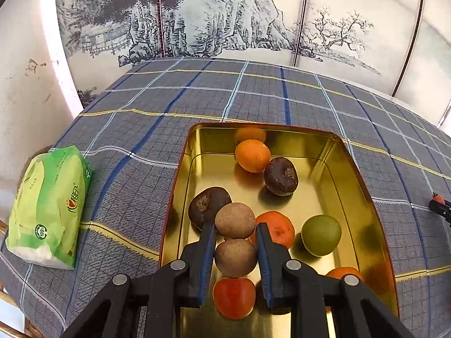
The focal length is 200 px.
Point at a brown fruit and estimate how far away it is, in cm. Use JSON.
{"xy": [280, 174], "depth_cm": 19.1}
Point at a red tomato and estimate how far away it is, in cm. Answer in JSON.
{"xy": [234, 295], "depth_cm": 11.8}
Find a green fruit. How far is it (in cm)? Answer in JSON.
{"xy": [320, 232], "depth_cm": 14.9}
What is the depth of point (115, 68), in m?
0.587
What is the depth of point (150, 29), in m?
0.490
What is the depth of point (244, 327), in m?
0.125
